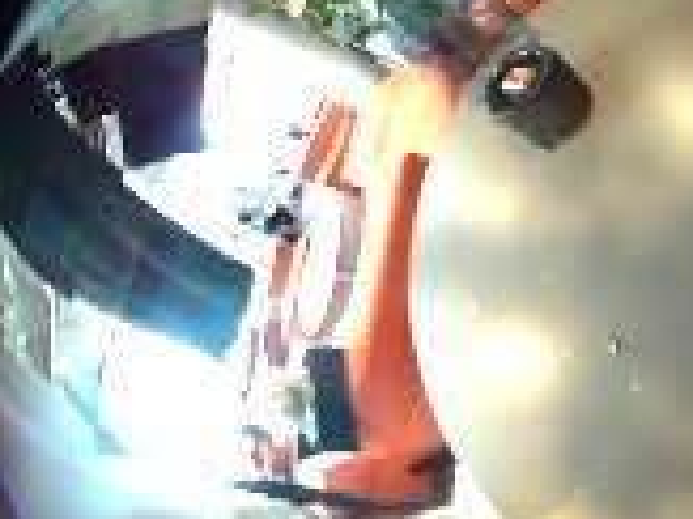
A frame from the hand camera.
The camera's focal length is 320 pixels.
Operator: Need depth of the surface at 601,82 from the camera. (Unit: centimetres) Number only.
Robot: 26.9
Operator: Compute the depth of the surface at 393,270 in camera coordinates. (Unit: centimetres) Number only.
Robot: 102.5
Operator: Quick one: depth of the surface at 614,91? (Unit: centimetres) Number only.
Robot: 25.0
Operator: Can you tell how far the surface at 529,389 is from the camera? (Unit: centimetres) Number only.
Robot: 29.9
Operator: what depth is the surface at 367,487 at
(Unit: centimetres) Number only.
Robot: 138.2
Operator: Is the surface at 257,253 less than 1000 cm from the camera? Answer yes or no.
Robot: Yes
